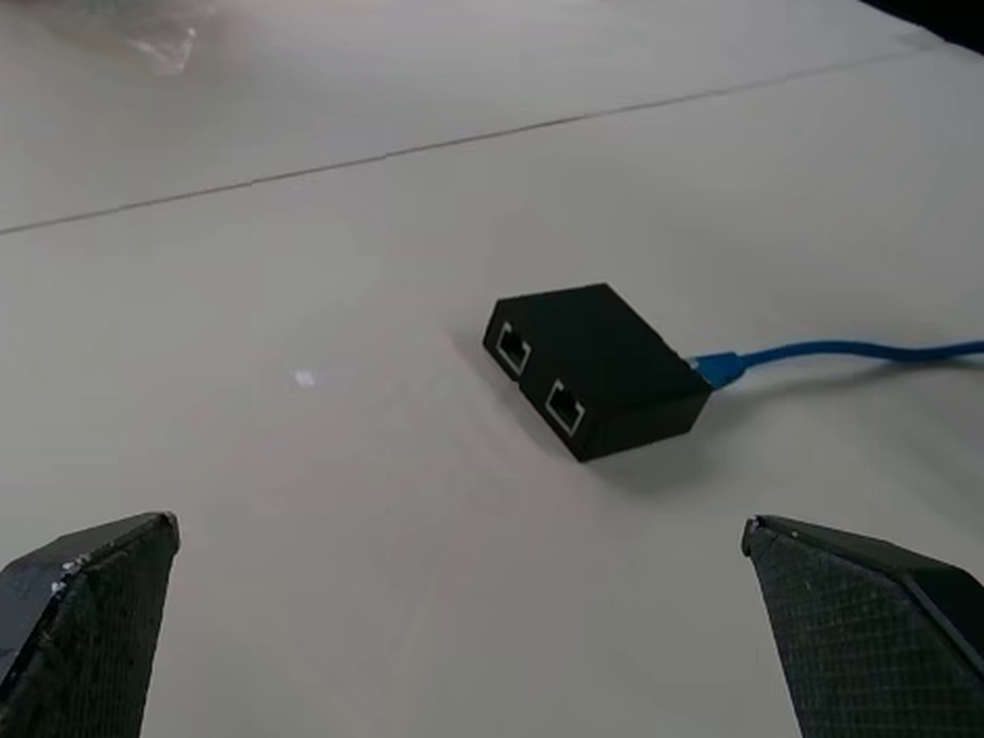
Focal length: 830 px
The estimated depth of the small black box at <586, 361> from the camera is 237 mm.
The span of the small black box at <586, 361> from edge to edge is 61 mm.
